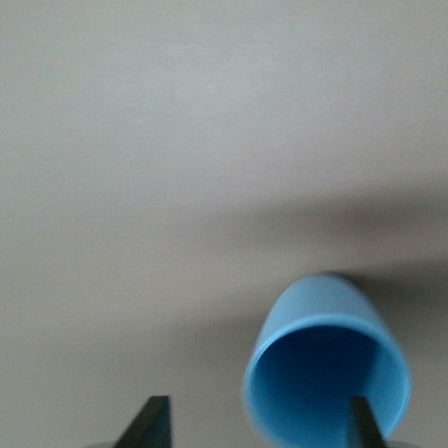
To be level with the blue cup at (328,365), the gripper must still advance 11.4 centimetres.
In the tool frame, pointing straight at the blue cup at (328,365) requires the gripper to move down.
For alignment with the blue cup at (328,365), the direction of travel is right.
